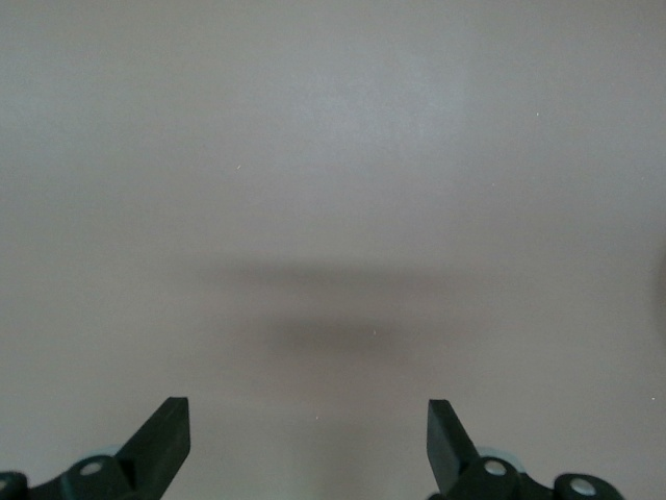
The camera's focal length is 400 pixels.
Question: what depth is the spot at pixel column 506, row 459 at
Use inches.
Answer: The spot at pixel column 506, row 459 sits about 22.2 in away.

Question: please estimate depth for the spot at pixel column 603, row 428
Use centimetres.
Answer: I'd estimate 54.8 cm.

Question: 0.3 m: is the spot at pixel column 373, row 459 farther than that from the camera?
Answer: yes

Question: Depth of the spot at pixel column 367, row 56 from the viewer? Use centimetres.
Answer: Looks like 48.2 cm.

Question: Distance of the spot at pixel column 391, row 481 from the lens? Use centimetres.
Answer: I'd estimate 57.8 cm.

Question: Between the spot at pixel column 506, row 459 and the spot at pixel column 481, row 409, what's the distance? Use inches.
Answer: About 3.4 in, straight-line.

